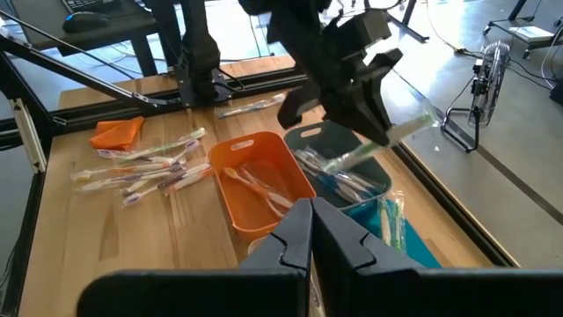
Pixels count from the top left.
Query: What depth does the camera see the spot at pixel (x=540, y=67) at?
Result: about 2631 millimetres
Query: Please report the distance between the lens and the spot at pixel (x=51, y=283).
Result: about 438 millimetres
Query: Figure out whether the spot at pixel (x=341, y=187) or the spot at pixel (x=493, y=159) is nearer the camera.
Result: the spot at pixel (x=341, y=187)
